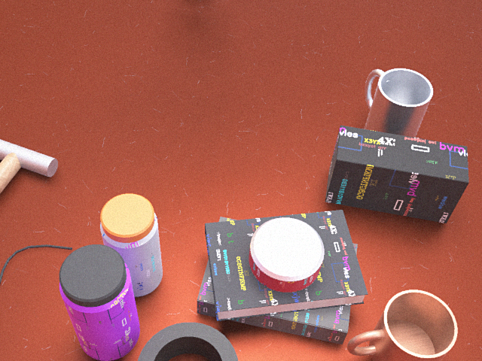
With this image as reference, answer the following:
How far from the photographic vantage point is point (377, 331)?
26.78 inches

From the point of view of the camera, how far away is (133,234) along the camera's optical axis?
65.9 cm

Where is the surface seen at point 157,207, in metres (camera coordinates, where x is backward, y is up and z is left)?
(-0.849, -0.036, 0.114)

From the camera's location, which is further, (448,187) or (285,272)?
(448,187)

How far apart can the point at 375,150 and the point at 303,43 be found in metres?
0.334

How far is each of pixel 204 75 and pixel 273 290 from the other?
0.430 m

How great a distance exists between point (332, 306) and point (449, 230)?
8.89 inches

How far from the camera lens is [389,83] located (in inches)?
35.29

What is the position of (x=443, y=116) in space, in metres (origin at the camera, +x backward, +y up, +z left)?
(-0.980, 0.100, -0.317)

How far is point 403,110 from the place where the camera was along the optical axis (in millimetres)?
842

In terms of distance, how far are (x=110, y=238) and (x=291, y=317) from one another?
0.227 metres

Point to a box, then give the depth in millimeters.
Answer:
[397, 174], 794 millimeters

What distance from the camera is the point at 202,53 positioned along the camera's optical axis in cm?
104.3

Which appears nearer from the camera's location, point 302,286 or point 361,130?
point 302,286

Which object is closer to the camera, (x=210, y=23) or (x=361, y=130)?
(x=361, y=130)

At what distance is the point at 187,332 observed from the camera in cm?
69.0

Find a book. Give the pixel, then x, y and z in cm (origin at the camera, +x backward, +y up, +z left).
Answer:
(263, 301), at (-70.6, -13.7, -2.5)

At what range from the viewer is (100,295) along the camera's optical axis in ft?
1.972

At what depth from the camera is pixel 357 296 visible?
722mm
